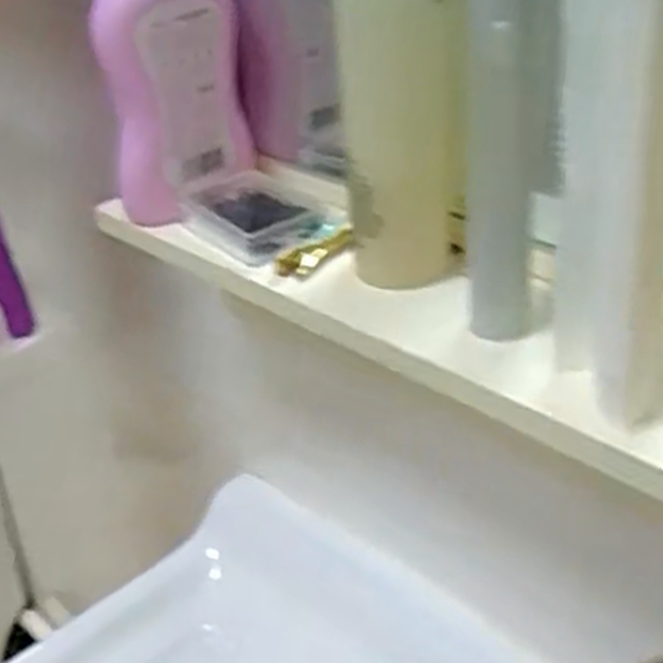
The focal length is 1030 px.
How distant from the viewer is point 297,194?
0.585m

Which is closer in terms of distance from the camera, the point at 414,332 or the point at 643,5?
the point at 643,5

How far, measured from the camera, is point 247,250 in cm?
54.0

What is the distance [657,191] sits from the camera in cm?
40.3

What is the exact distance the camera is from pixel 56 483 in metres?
1.464

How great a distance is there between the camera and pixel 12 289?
28.17 inches

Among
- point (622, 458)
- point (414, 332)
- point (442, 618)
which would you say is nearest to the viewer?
point (622, 458)

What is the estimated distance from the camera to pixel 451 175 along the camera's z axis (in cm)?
50.7

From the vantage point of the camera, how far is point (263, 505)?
0.786 m

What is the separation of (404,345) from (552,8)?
0.527 feet

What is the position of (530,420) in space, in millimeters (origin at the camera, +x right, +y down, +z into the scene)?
(79, 35, 413)

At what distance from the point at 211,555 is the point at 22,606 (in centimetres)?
87.7

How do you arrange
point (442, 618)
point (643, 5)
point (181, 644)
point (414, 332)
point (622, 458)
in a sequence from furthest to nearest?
point (181, 644) → point (442, 618) → point (414, 332) → point (622, 458) → point (643, 5)

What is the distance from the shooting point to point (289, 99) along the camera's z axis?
2.078 ft

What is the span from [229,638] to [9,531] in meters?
0.886

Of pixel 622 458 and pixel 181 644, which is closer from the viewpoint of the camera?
pixel 622 458

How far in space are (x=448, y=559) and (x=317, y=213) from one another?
26.1 centimetres

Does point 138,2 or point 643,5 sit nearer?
point 643,5

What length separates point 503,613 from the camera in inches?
25.34

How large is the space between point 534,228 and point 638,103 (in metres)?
0.129

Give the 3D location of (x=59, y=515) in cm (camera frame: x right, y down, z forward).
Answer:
(-39.6, 26.7, 148.9)

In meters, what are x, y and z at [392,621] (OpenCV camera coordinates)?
(0.041, 0.195, 0.696)
